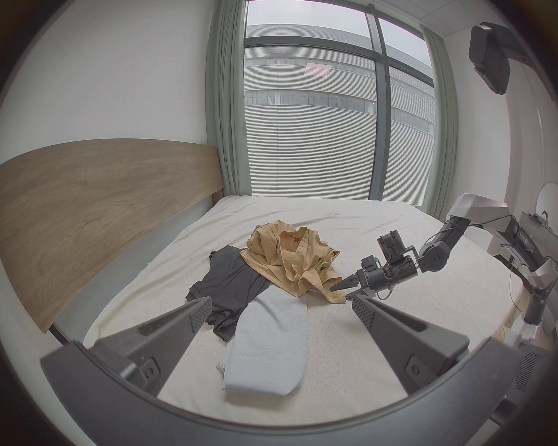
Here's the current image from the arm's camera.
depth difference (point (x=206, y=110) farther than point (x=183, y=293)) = 71.0 centimeters.
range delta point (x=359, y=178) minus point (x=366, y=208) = 36.5 centimeters.
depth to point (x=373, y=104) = 117.9 centimeters.
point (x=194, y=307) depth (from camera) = 7.5 centimeters.
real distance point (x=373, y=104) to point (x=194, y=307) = 201.5 centimeters.
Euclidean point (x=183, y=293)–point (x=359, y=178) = 177.3 centimeters.
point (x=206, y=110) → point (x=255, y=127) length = 49.1 centimeters.
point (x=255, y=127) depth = 130.5 centimeters.
